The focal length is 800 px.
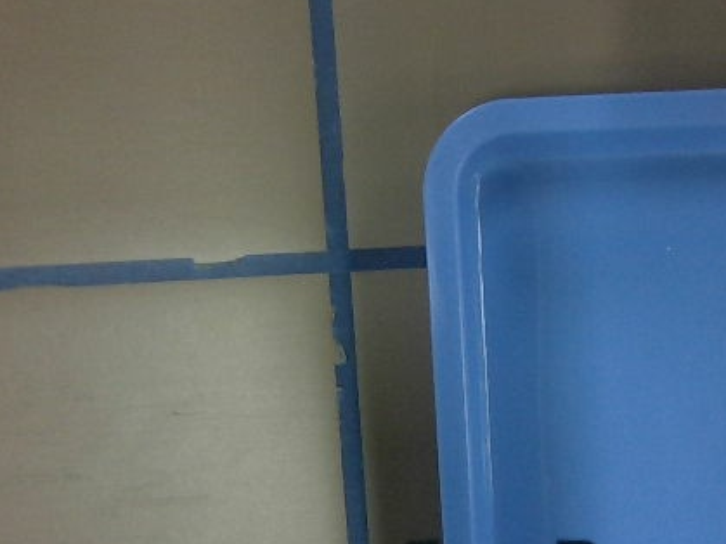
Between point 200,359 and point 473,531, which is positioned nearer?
point 473,531

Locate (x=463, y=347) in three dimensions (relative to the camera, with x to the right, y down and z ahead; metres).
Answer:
(0.045, 0.034, 0.359)

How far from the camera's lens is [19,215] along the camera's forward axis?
1.329 ft

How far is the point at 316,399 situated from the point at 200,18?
0.631ft

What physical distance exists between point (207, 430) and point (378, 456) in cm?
8.7

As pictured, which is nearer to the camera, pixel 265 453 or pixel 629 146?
pixel 629 146

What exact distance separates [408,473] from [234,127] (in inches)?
7.56

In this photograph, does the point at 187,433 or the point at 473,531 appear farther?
the point at 187,433

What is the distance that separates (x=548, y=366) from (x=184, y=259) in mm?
187

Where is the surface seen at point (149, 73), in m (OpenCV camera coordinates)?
(-0.101, -0.094, 0.396)

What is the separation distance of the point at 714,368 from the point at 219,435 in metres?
0.252

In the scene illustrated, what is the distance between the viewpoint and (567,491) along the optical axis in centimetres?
39.8

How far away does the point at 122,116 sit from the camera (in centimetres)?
39.9

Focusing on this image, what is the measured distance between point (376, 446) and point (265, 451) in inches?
2.21

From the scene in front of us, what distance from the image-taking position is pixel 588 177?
1.260 feet

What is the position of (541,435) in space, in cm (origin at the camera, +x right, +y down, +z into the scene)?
(9.0, 8.3, 39.6)

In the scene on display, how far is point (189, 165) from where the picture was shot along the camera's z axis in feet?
1.309

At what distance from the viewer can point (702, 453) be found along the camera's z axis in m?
0.393

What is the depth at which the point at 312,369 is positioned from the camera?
0.404m

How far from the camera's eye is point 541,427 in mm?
396

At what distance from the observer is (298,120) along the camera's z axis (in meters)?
0.394
